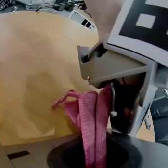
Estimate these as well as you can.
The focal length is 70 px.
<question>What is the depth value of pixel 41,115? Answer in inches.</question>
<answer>It's roughly 5.0 in from the lens.</answer>
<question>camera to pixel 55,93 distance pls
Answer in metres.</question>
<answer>Depth: 0.164 m.</answer>
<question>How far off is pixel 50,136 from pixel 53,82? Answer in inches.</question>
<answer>4.7 in or so.</answer>
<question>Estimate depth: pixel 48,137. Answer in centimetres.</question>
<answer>I'd say 11.0 cm.</answer>
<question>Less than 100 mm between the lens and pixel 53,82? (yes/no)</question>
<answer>No</answer>
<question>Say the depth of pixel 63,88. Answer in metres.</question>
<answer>I'd say 0.181 m.</answer>
